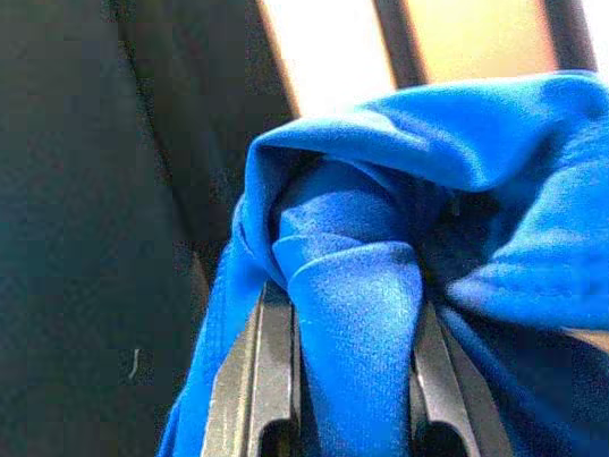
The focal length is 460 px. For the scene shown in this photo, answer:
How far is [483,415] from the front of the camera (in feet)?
0.225

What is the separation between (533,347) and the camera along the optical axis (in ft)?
0.274

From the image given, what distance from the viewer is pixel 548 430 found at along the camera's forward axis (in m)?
0.081

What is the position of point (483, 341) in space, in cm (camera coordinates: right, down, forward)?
(3.2, 2.1, 8.4)

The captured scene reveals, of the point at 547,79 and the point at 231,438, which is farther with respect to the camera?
the point at 547,79

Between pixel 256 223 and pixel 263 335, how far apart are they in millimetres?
25

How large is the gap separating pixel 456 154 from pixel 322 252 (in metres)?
0.031

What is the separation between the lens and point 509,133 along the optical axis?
0.276ft

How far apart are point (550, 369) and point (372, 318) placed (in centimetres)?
3.5

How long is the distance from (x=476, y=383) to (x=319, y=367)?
25 mm

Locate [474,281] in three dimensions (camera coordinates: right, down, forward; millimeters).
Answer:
(31, 10, 85)

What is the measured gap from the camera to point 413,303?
82 mm

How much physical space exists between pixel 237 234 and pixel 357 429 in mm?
49

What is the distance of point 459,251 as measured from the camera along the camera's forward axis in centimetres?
9.5

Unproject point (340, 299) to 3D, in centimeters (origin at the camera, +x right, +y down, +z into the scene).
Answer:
(0.6, 1.2, 7.7)

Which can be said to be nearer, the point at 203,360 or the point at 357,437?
the point at 357,437

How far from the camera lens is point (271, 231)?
0.095 m

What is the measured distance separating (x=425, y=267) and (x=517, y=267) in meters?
0.022

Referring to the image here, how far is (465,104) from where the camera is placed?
8.9cm

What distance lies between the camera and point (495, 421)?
6.9 cm
